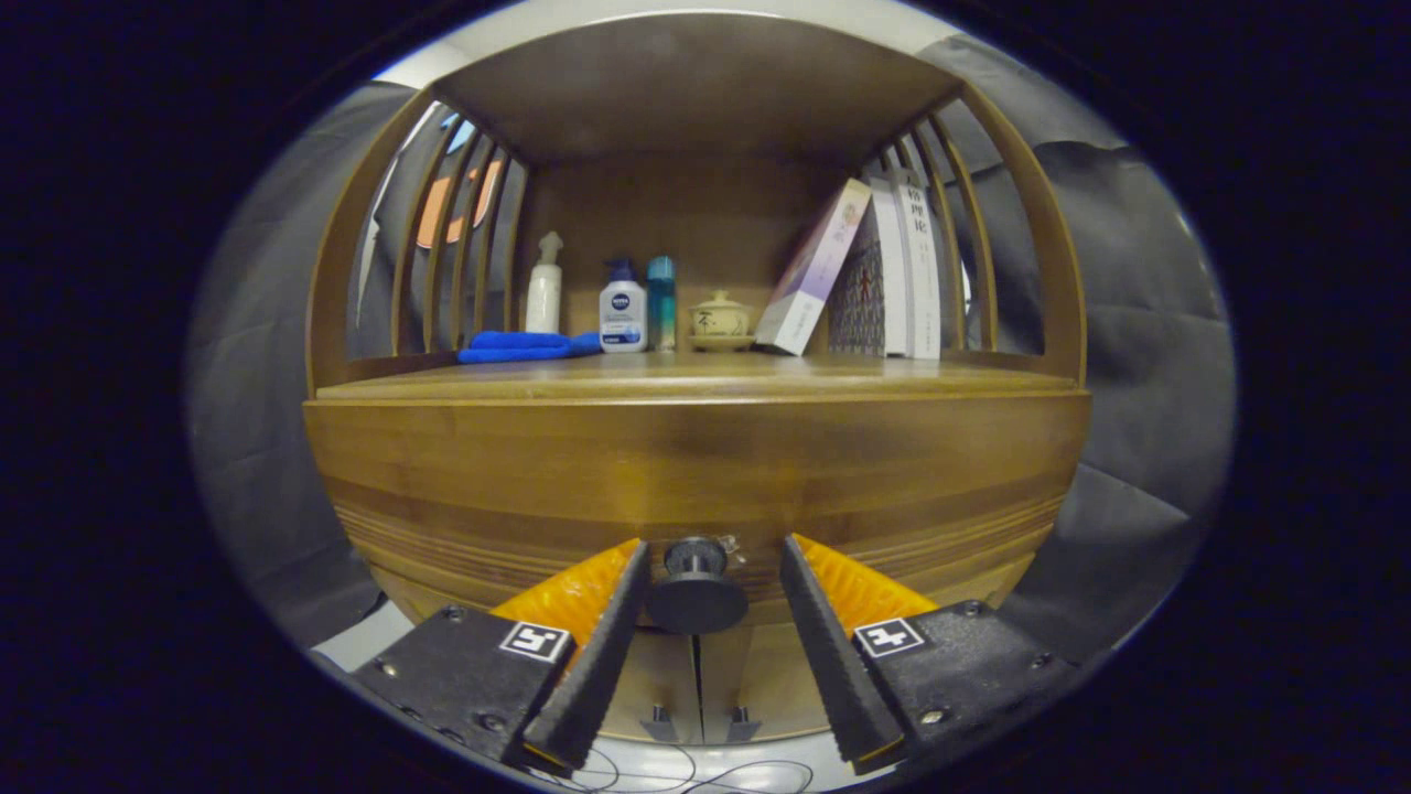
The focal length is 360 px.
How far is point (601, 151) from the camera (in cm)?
37.2
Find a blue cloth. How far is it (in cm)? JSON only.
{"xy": [497, 345], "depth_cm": 31.7}
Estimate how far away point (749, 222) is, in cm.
43.8
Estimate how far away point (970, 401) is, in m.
0.134
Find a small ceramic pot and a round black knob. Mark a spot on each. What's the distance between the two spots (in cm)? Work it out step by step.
Small ceramic pot: pixel (718, 315), depth ≈ 39.1 cm
Round black knob: pixel (698, 604), depth ≈ 11.2 cm
Gap across the image ≈ 19.9 cm
Depth gap = 39.1 − 11.2 = 27.9 cm
Distance = √(gap across the image² + depth gap²) = √(19.9² + 27.9²) = 34.3 cm
